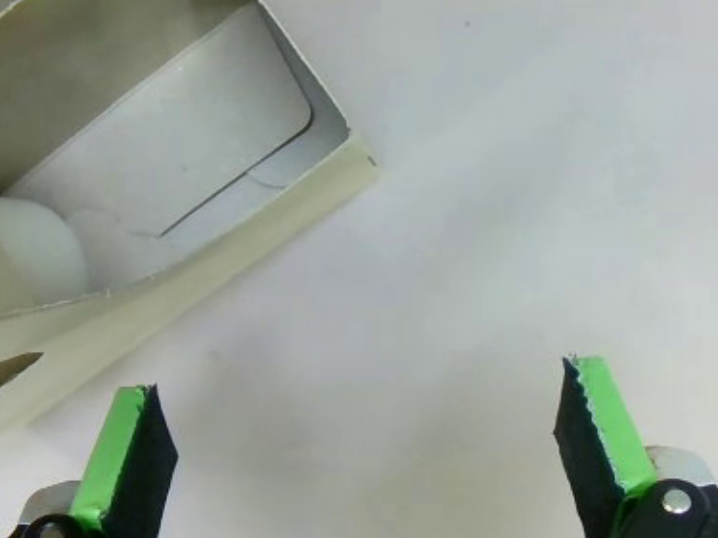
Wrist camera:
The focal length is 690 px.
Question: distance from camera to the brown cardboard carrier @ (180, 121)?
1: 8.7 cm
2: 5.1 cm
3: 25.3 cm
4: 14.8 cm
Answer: 3

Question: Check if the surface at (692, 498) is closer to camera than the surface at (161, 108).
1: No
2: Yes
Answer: 2

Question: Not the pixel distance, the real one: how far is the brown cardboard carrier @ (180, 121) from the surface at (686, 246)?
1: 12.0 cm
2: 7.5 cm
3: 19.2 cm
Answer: 3

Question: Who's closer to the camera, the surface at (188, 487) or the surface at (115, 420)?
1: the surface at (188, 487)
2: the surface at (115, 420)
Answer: 2

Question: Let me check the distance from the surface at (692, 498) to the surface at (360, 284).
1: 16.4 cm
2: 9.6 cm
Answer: 1

